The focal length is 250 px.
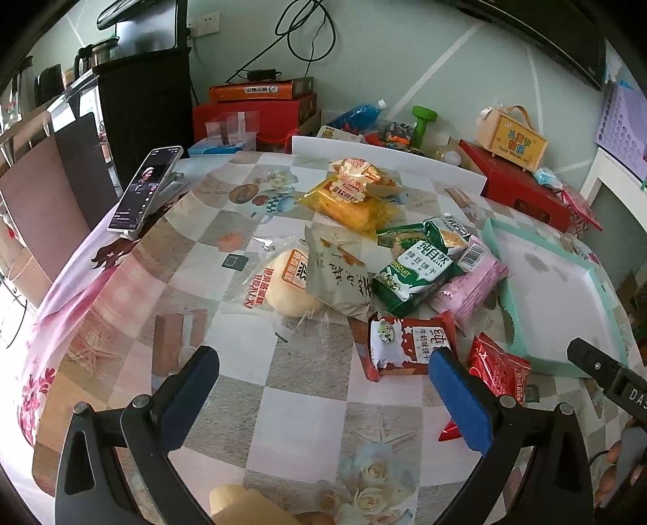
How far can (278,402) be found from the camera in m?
0.17

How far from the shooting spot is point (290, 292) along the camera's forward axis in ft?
0.59

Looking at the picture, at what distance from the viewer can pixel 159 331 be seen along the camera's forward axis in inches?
7.27

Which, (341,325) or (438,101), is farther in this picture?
(438,101)

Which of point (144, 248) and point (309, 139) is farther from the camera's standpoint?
point (309, 139)

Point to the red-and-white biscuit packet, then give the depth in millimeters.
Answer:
(404, 343), 178 millimeters

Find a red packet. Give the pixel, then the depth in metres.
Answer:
[499,371], 0.134 metres

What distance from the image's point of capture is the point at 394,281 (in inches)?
8.31

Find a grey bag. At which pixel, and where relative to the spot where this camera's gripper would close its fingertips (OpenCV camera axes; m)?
(339, 271), offset (0.014, -0.040, 0.068)

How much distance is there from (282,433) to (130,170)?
582mm

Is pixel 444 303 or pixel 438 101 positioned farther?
pixel 438 101

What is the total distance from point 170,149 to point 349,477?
0.48 meters

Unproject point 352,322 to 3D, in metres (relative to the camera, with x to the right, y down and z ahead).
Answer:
(0.027, 0.039, 0.216)

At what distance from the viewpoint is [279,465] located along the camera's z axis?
0.13 m

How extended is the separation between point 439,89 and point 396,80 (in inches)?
5.17

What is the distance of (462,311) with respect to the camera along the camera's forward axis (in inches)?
8.03

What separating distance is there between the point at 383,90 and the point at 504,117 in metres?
0.36

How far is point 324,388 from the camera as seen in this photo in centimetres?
17.5

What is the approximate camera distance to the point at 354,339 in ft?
0.67

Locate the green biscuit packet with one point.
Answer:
[412, 271]

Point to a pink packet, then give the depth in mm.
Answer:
(473, 279), 209 mm

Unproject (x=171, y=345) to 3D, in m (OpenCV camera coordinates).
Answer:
(-0.131, 0.059, 0.182)
